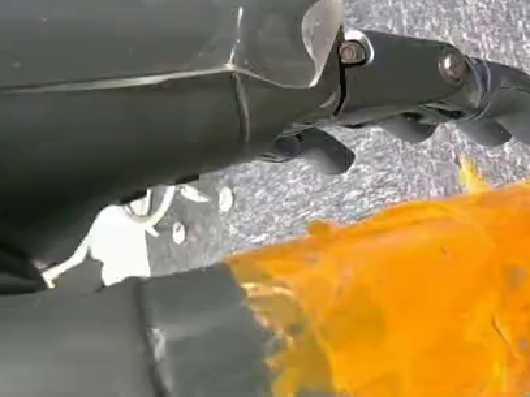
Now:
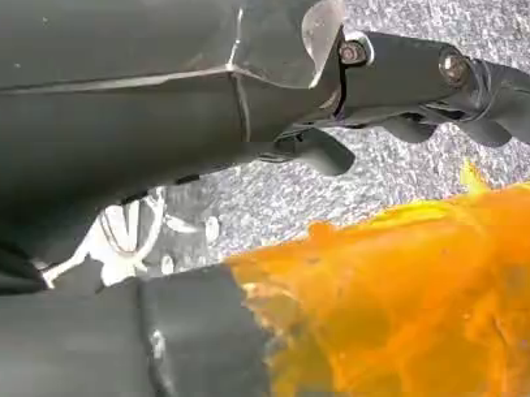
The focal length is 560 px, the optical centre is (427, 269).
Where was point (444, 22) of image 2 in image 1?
[478, 10]
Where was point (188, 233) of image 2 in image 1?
[200, 202]
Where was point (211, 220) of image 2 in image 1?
[225, 191]
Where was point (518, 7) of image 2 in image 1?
out of view
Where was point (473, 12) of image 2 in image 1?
[509, 2]
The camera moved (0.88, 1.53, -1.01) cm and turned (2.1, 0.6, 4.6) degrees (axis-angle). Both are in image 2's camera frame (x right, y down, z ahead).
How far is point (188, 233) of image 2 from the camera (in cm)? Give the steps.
Same point in image 1: (200, 202)
Lens distortion: small
Corrected for the turn = (200, 202) rotated by (-2.1, -0.6, -4.6) degrees = (190, 241)
Shift in y = 241 - 233 = 8 px, too small to triangulate
Estimated depth: about 105.4 cm
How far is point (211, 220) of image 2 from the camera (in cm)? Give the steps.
Same point in image 1: (225, 191)
Lens distortion: small
Corrected for the turn = (225, 191) rotated by (-2.1, -0.6, -4.6) degrees = (214, 228)
Shift in y = 228 - 220 = 8 px, too small to triangulate
Estimated depth: about 100.2 cm
